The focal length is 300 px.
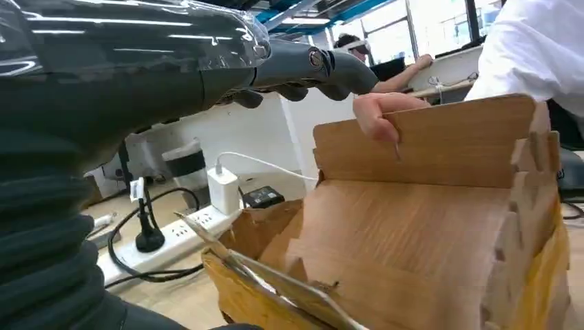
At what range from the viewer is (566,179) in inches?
11.25

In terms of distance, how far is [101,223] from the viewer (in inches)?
30.15

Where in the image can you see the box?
(426,227)

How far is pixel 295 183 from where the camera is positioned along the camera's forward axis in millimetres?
633
